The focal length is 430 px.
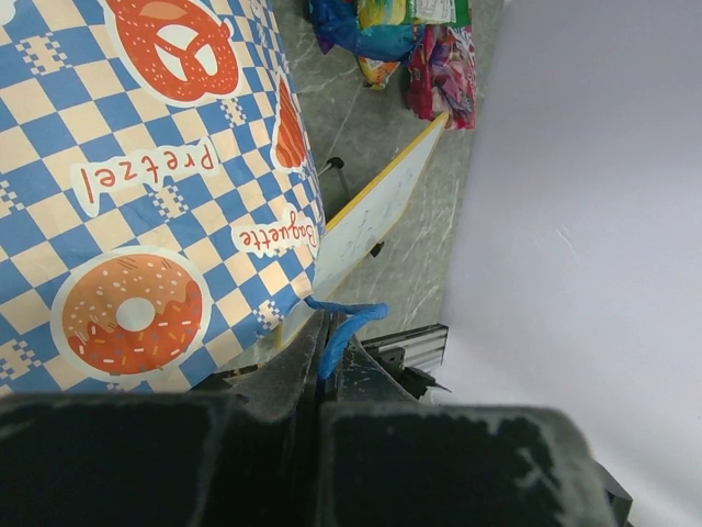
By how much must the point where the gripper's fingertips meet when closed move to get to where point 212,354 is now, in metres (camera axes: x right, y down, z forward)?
(-0.067, 0.023, 0.057)

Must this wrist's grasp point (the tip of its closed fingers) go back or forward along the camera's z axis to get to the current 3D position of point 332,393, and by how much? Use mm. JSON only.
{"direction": "back", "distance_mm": 68}

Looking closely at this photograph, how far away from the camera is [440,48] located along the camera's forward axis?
0.593 m

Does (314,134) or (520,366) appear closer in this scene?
(314,134)

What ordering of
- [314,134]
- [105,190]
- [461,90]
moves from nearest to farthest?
[105,190] → [314,134] → [461,90]

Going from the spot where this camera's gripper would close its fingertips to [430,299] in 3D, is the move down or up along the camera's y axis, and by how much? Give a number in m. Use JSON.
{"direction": "down", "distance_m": 0.048}

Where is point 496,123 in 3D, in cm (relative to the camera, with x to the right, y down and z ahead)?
(31.1, -30.4, 90.6)

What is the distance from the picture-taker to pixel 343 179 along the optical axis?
23.46 inches

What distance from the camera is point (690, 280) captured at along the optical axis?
703mm

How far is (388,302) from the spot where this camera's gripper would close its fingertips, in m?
0.625

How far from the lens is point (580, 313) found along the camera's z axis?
2.651ft

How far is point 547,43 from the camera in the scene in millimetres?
841

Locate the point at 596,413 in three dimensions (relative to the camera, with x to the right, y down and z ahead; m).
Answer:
(0.459, 0.272, 0.792)

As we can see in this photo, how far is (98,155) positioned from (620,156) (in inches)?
33.38

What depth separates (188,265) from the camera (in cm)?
19.5

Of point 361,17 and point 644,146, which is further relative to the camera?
point 644,146

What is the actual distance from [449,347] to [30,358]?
2.954ft

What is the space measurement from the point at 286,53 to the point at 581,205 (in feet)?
2.024

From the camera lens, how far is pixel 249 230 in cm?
21.5

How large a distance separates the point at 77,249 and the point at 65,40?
0.278 ft

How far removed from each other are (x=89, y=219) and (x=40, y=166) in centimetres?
2.6

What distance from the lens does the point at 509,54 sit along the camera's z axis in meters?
0.888

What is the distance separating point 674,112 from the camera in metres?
0.717

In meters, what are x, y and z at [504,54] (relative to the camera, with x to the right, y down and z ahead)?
(0.324, -0.447, 0.895)

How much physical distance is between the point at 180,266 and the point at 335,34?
13.49 inches

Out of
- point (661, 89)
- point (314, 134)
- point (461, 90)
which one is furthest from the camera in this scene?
point (661, 89)

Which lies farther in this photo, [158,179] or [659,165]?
[659,165]
